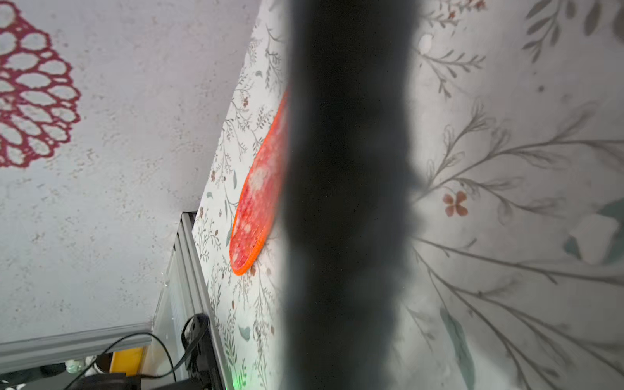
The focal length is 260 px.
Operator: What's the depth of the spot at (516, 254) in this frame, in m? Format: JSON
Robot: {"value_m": 0.106}
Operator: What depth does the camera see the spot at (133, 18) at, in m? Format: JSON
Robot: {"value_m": 0.359}
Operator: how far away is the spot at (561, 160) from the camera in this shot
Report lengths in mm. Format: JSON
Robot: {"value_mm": 99}
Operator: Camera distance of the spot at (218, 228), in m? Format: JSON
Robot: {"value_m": 0.365}
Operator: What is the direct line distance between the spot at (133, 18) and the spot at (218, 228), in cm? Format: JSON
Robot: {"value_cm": 28.8}
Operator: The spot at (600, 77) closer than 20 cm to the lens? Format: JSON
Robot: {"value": true}
